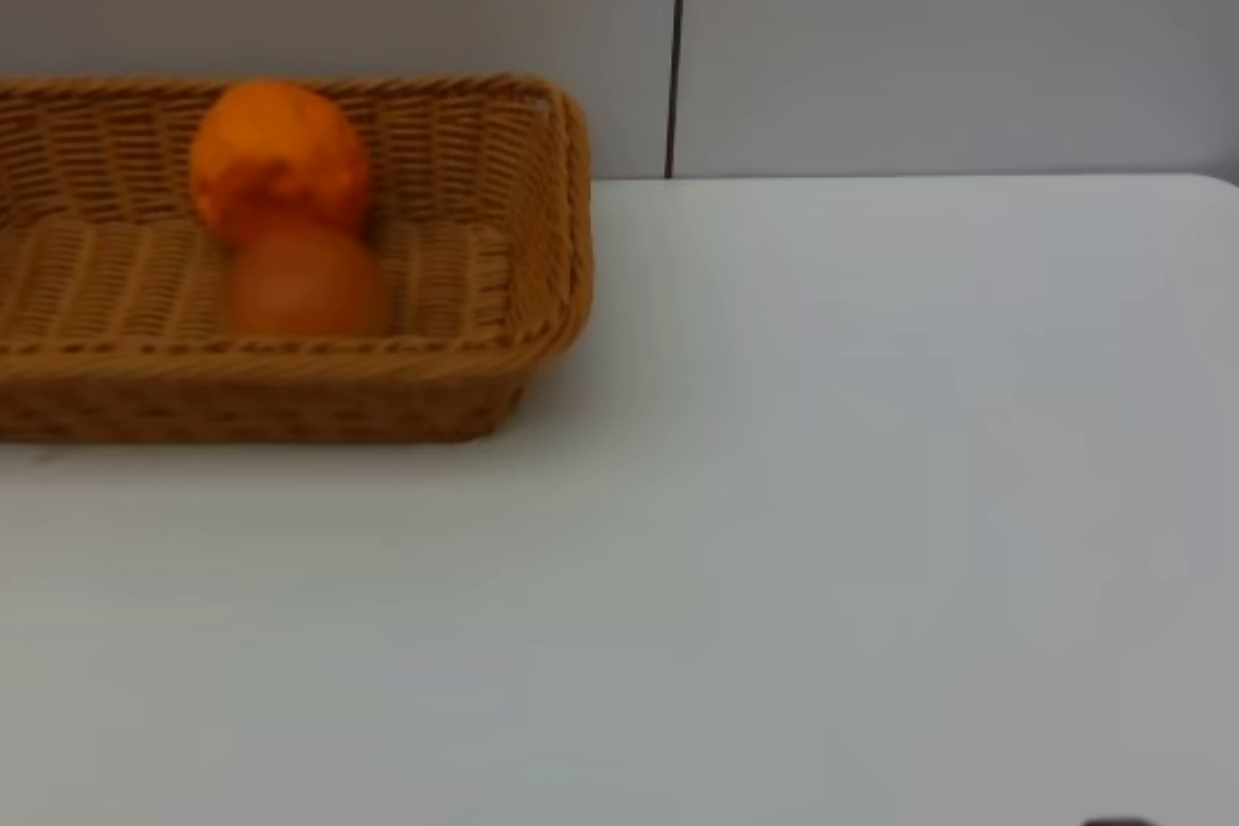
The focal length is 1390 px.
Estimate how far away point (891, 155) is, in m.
0.673
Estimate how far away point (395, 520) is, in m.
0.525
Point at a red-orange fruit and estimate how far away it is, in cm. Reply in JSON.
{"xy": [308, 282], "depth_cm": 53.2}
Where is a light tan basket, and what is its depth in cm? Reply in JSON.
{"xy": [68, 278], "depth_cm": 62.1}
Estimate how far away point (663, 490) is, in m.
0.534
